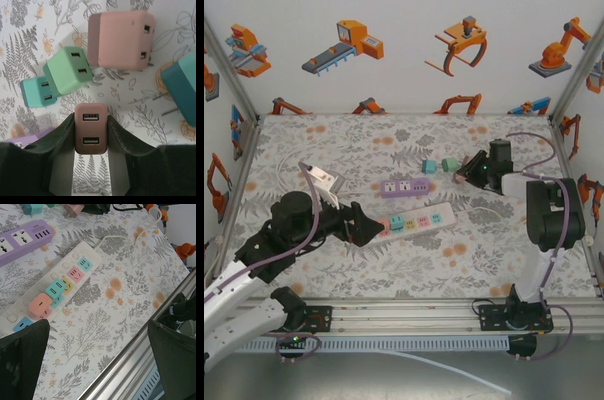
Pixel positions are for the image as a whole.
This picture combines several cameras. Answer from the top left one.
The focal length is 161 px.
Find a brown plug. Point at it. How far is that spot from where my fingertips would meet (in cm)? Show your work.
Where the fingertips would meet: at (91, 118), depth: about 14.9 cm
Brown plug: at (90, 130), depth: about 12.6 cm
Forward = object depth - fingertip depth = 12.6 - 14.9 = -2.3 cm
Right of the fingertips: about 0.0 cm
Down from the fingertips: about 0.6 cm
Distance = sqrt(forward^2 + right^2 + down^2) = sqrt((-2.3)^2 + 0.0^2 + 0.6^2) = 2.4 cm
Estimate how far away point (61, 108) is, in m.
0.222
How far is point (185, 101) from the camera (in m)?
0.094
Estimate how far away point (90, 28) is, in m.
0.126
